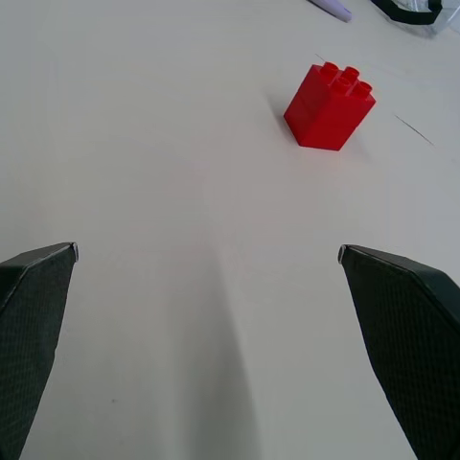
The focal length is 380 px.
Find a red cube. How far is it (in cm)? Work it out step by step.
Pixel: (330, 106)
Endpoints: (298, 89), (358, 125)
Span in pixels = sqrt((358 - 298)^2 + (125 - 89)^2) = 70 px
Physical span ≈ 4.3 cm
Depth = focal length * physical span / span in pixels = 380 * 4.3 / 70 = 23.3 cm
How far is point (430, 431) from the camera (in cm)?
6.5
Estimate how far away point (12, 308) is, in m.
0.065
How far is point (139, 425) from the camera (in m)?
0.108
